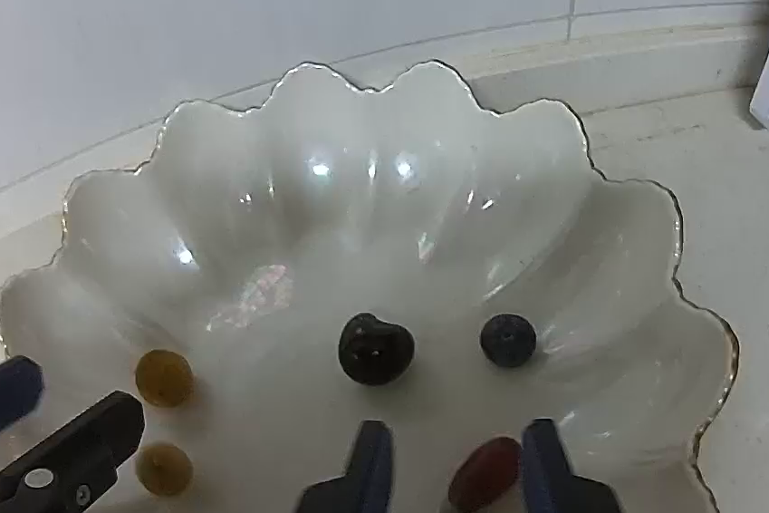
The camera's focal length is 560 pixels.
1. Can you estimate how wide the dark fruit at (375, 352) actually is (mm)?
29 millimetres.
